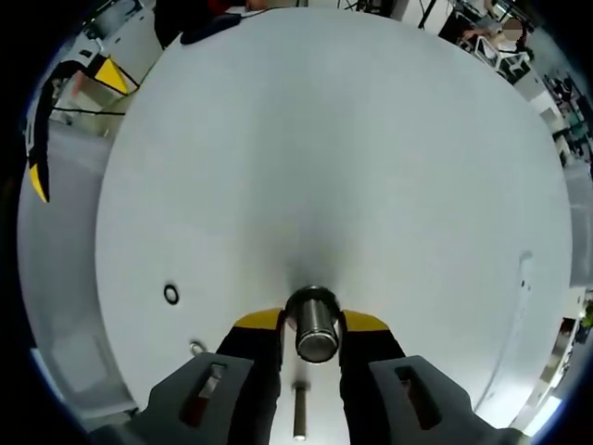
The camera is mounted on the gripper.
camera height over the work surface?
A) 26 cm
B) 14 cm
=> B) 14 cm
